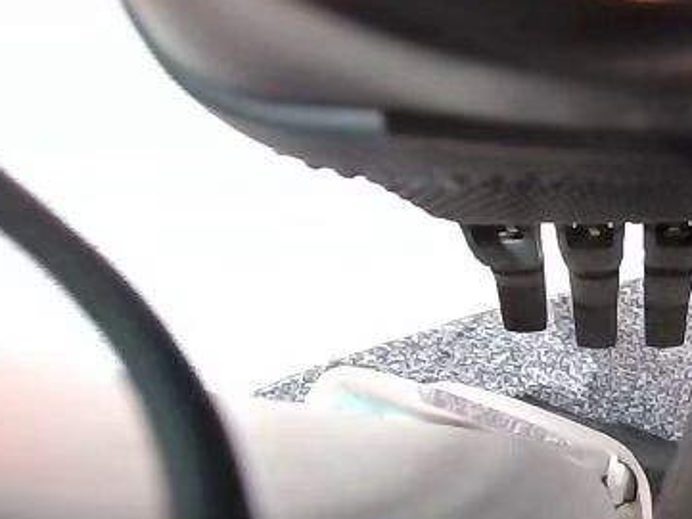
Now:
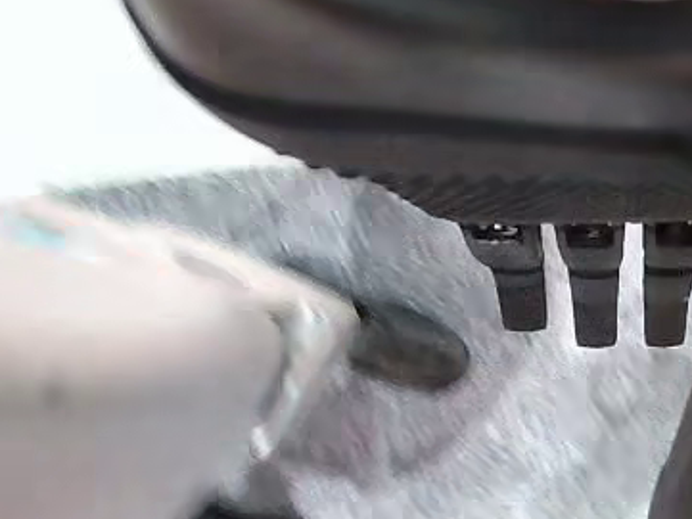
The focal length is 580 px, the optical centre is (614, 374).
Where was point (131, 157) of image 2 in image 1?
[396, 319]
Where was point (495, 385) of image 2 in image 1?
out of view
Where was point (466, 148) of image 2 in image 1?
on the gripper
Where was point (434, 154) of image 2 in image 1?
on the gripper
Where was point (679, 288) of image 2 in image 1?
on the gripper
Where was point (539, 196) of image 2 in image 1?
on the gripper
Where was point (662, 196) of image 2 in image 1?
on the gripper
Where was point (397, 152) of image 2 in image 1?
on the gripper
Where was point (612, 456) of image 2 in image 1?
out of view
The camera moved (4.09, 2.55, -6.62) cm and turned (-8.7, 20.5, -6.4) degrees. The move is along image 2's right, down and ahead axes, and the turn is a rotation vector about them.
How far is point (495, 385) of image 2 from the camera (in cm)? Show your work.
In image 1: out of view, so can't triangulate
Depth by eye ≈ 59.9 cm
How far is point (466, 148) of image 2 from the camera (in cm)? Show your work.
In image 1: it moves with the camera, so can't triangulate
Depth by eye ≈ 6.2 cm
